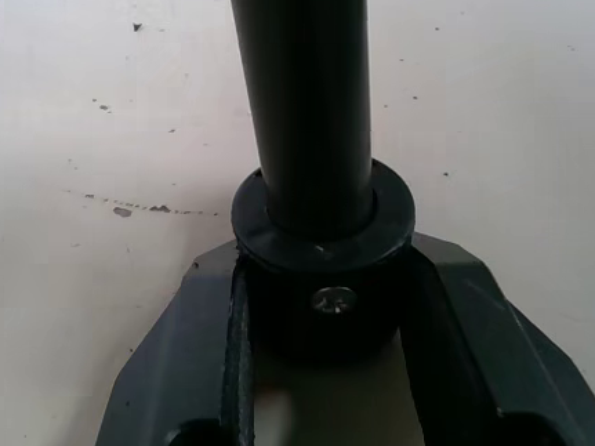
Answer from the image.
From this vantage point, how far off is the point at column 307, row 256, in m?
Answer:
0.08m
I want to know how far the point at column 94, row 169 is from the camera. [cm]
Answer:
13cm
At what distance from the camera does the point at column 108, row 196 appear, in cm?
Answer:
12cm
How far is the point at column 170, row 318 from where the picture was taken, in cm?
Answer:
7cm
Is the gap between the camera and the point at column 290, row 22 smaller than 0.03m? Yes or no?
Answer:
no
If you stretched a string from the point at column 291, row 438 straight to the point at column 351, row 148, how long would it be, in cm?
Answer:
5cm
